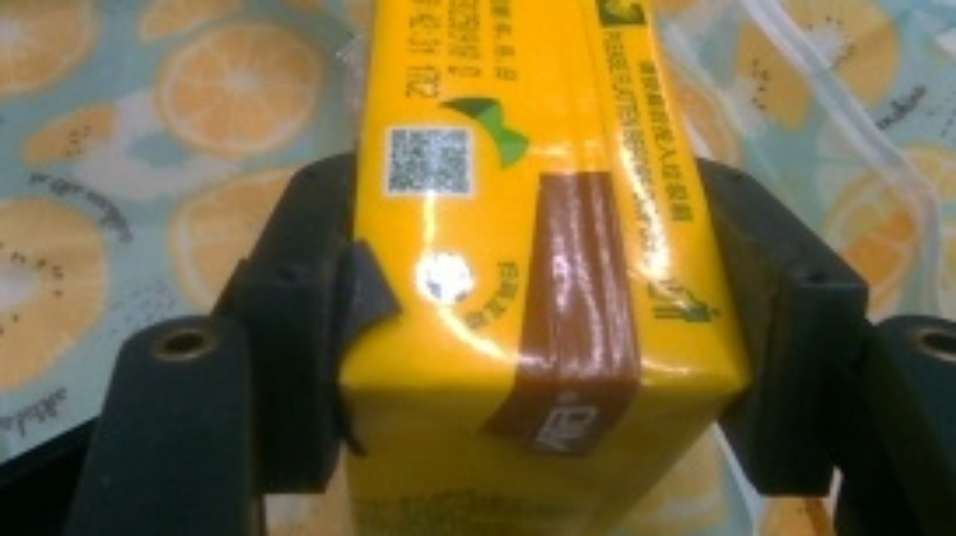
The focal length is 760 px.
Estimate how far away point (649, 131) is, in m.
0.093
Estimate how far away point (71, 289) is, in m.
0.181
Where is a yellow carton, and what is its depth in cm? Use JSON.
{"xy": [544, 376], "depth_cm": 7.3}
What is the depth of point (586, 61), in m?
0.100
